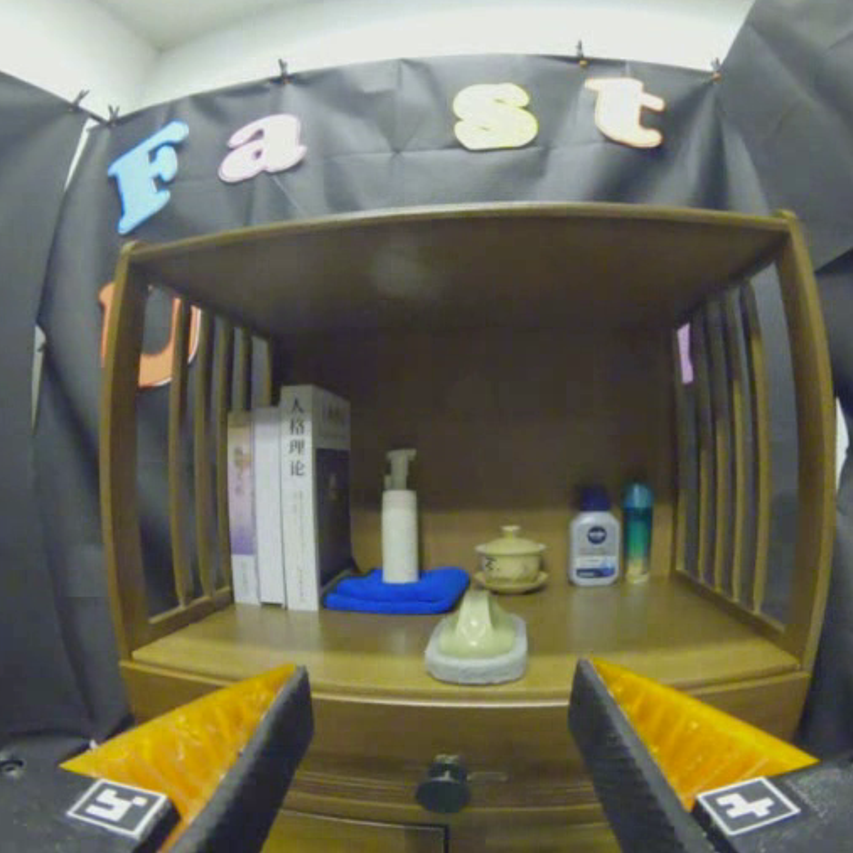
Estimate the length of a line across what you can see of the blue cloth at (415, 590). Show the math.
Actual size ≈ 14.8 cm
Edge pixels: (329, 590), (464, 590)
Apparent size = 464 - 329 = 135 px
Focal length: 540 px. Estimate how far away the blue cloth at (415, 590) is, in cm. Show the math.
Distance = focal length · actual size / apparent size = 540 · 14.8 / 135 = 59.2 cm
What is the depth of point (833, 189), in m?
0.764
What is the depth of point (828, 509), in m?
0.317
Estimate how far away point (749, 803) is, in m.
0.061
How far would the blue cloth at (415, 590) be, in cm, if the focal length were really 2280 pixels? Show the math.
Distance = focal length · actual size / apparent size = 2280 · 14.8 / 135 = 250.0 cm
